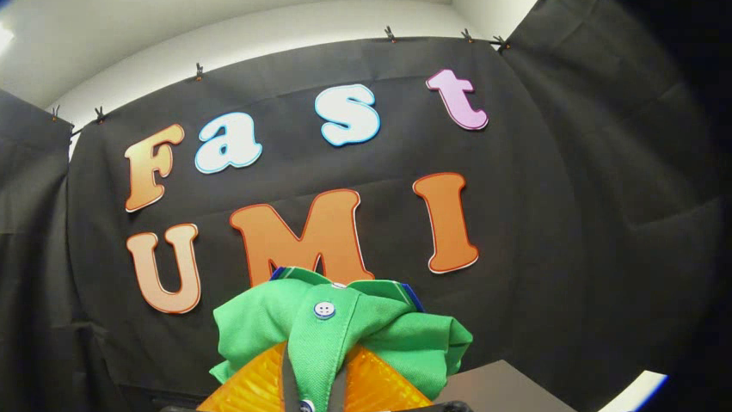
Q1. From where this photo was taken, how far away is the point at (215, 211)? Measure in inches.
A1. Roughly 30.4 inches.

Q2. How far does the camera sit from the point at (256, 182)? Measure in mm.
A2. Roughly 807 millimetres.

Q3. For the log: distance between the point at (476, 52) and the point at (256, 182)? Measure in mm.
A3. Roughly 1245 millimetres.

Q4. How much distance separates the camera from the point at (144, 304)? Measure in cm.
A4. Roughly 67.7 centimetres.

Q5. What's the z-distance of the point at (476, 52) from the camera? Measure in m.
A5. Roughly 1.080 metres.

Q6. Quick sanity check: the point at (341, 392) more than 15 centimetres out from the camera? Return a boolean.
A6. False

